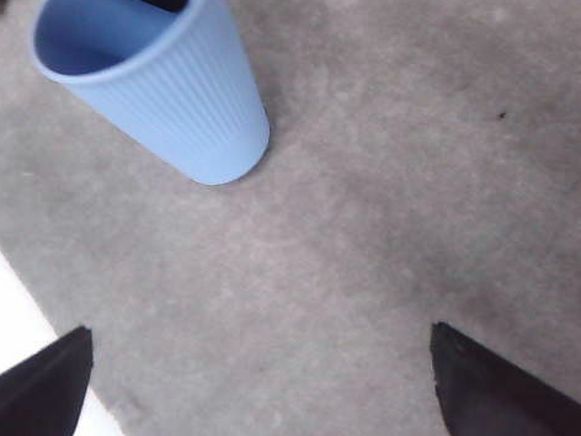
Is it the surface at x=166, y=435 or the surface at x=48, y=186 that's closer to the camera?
I'd say the surface at x=166, y=435.

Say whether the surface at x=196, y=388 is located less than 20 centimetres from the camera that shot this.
no

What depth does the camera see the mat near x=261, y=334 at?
I'd say 28.6 centimetres.

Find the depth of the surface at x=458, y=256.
I'd estimate 27.3 centimetres.

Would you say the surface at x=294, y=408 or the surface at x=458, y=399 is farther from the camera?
The surface at x=294, y=408, by depth.

